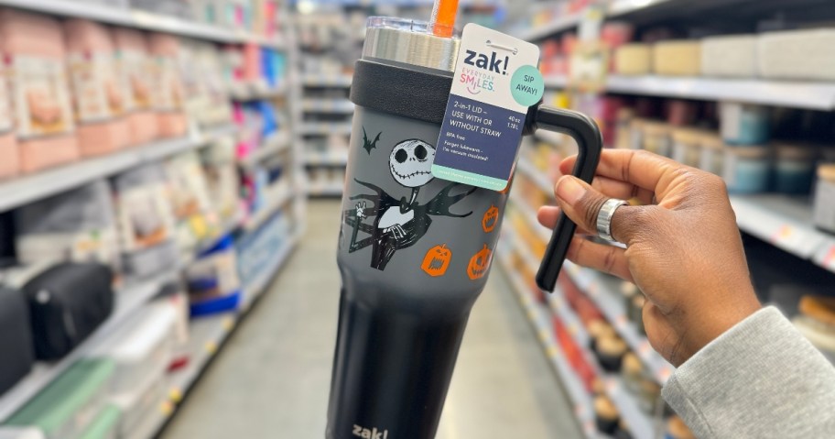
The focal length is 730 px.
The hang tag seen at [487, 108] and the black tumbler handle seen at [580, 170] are 3.0 inches apart.
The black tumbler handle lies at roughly 17.4 inches from the camera.
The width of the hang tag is 1.7 inches.
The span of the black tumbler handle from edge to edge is 1.9 inches.
